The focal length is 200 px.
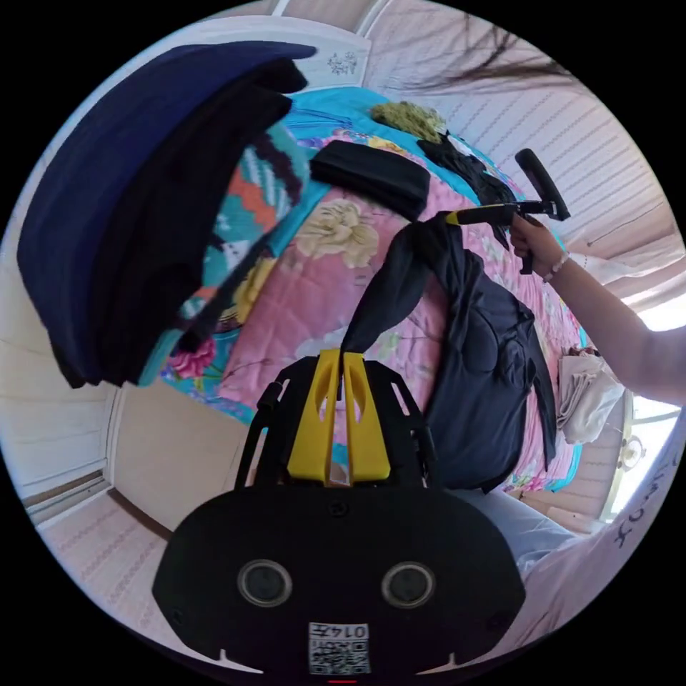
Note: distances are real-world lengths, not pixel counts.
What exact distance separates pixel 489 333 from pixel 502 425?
25.6 centimetres

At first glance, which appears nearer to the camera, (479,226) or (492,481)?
(492,481)

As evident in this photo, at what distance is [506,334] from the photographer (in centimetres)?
47.4

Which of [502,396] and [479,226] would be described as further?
[479,226]

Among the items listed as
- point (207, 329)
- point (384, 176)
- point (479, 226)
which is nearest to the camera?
point (207, 329)

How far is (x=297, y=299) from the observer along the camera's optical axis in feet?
1.085

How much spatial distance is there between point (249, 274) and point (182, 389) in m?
0.265

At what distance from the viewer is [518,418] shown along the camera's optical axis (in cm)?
44.8

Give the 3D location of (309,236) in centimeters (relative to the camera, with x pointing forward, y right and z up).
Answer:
(36.4, -7.5, 22.9)

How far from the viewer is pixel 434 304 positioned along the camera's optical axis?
40.3cm

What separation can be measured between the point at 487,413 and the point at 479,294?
30.4 cm

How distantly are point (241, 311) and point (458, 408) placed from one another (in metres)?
0.474

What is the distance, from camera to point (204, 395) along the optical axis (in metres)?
0.328

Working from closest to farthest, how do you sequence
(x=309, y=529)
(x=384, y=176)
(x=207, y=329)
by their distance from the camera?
(x=309, y=529) < (x=207, y=329) < (x=384, y=176)

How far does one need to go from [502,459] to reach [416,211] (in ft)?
2.354

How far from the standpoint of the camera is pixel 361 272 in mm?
373

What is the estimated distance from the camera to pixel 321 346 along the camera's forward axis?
322 millimetres

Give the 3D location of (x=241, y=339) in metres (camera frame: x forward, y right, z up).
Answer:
(0.304, -0.171, 0.017)

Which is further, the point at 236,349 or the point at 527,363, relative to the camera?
the point at 527,363

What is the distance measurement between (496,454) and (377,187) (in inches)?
29.96

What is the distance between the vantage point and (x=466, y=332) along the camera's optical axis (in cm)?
39.3

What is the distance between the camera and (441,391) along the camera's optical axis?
0.377 meters

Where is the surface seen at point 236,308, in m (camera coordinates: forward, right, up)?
(0.310, -0.186, 0.071)
